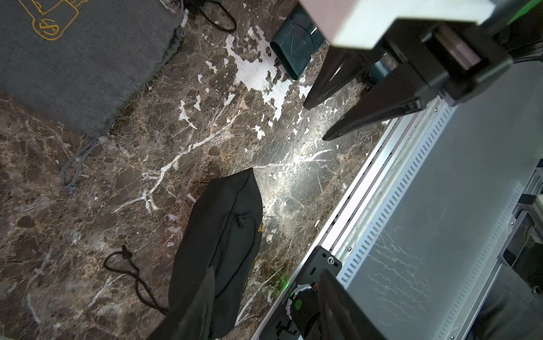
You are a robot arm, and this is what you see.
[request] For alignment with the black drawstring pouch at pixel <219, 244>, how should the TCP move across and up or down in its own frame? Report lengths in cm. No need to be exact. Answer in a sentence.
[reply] The gripper should go 5 centimetres to the left and 9 centimetres down.
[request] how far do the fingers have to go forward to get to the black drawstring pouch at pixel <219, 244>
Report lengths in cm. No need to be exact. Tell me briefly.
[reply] 10 centimetres forward.
